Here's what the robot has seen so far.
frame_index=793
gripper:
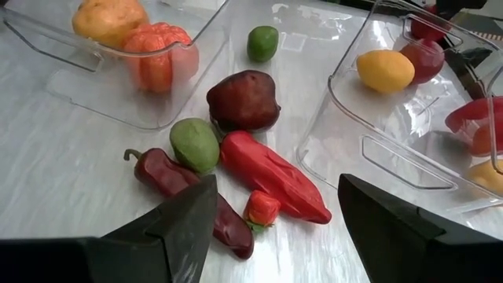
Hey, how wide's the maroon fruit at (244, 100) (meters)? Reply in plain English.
About 0.069 m.

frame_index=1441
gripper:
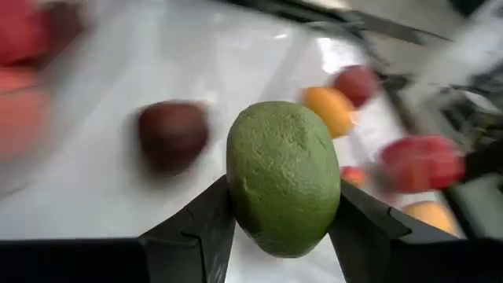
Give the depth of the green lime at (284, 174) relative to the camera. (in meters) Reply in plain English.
Looks like 0.076 m.

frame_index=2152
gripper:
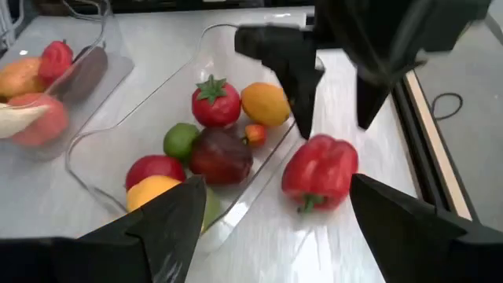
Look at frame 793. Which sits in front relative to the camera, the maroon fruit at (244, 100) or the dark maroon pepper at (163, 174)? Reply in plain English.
That's the dark maroon pepper.

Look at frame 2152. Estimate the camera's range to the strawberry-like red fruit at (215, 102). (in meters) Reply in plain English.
0.314 m, roughly.

